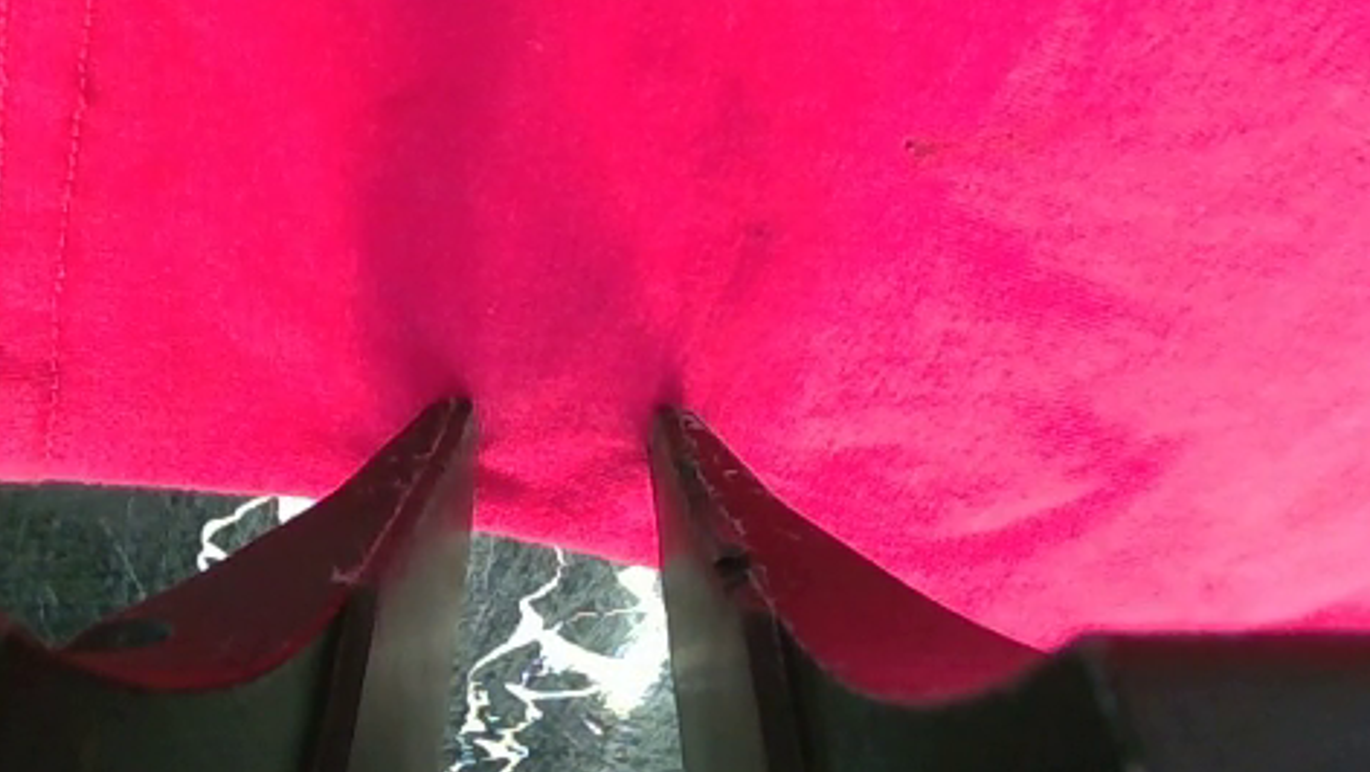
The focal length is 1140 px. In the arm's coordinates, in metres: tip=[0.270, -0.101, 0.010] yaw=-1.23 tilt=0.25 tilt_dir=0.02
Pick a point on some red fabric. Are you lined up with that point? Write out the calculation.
Red fabric: pixel (878, 21)
Spot straight below the gripper: (555, 432)
Gap right in the picture ~ 0.035 m
Gap up in the picture ~ 0.056 m
Picture right, in the arm's axes = (cos(yaw), sin(yaw)) = (cos(-1.23), sin(-1.23)) = (0.334, -0.942)
Picture up, in the arm's axes = (-sin(yaw), cos(yaw)) = (0.942, 0.334)
Move = gap right * picture right + gap up * picture up = 0.035 * (0.334, -0.942) + 0.056 * (0.942, 0.334) = (0.064, -0.014) m
Target = tip + move = (0.270, -0.101) + (0.064, -0.014) = (0.334, -0.115) m
Distance to move = sqrt(0.064**2 + (-0.014)**2) = 0.066 m
Lined up (within 0.02 m)? 0.066 >= 0.02, so no
